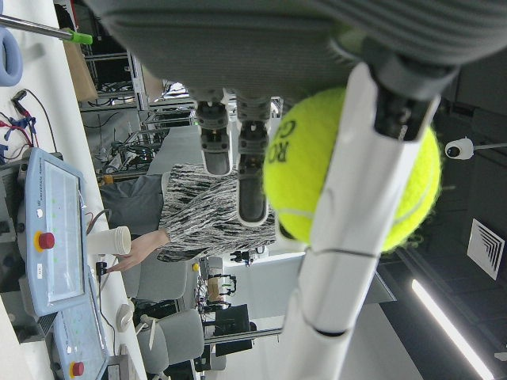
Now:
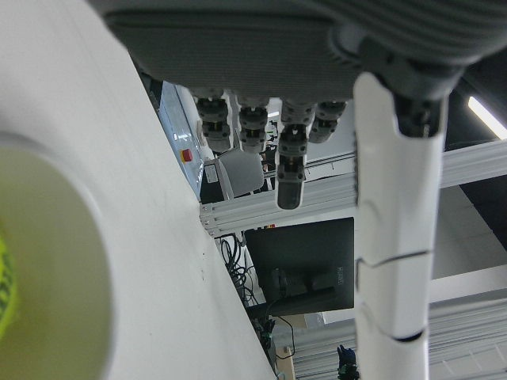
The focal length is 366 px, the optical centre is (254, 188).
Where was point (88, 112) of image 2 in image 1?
out of view
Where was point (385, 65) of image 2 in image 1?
on the gripper
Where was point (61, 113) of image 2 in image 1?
out of view
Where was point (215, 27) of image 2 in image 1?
on the gripper
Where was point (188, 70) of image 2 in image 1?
on the gripper
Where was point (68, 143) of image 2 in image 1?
out of view
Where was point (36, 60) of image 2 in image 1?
out of view
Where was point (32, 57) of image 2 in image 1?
out of view
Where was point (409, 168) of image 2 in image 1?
moved
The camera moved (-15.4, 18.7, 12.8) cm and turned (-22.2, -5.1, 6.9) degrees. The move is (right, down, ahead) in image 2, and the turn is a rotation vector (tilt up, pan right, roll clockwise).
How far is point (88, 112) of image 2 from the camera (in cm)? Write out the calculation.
Same point in image 1: out of view, so can't triangulate
Estimated depth ≈ 30.7 cm
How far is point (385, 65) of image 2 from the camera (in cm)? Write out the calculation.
Same point in image 1: it moves with the camera, so can't triangulate
Estimated depth ≈ 6.8 cm
